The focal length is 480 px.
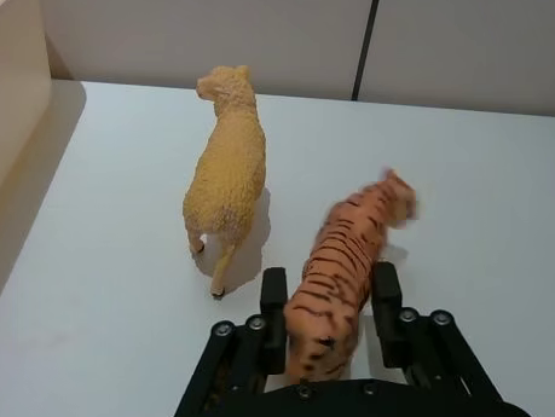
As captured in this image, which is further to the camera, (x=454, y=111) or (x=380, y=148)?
(x=454, y=111)

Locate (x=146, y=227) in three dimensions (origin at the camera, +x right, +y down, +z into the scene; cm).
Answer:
(-6.0, 0.9, 22.8)

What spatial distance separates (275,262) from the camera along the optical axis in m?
0.220

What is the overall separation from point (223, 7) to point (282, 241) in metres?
0.152

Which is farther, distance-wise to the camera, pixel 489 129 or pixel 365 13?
pixel 489 129

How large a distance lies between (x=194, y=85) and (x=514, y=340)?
24.6 cm

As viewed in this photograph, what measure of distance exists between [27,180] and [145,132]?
0.219ft

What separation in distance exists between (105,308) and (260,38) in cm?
19.0

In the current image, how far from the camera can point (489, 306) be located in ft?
0.697

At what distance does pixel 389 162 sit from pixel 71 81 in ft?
0.679

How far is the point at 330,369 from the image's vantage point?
0.154m

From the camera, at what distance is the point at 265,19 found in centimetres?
29.1

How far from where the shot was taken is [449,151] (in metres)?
0.297

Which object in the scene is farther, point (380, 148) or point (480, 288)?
point (380, 148)

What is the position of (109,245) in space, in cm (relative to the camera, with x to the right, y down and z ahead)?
(-7.4, 1.6, 21.8)

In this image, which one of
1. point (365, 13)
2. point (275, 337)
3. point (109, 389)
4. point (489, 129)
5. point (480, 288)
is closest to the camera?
point (275, 337)

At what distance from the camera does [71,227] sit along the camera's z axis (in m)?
0.222

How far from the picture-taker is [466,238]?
243 mm

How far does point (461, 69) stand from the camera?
0.317 m

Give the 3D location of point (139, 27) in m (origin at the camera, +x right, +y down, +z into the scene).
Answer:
(-0.084, -0.112, 0.294)

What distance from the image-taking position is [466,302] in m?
0.213

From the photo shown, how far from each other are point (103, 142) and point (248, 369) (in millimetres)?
177

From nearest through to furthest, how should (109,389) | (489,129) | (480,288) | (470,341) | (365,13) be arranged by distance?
(109,389)
(470,341)
(480,288)
(365,13)
(489,129)
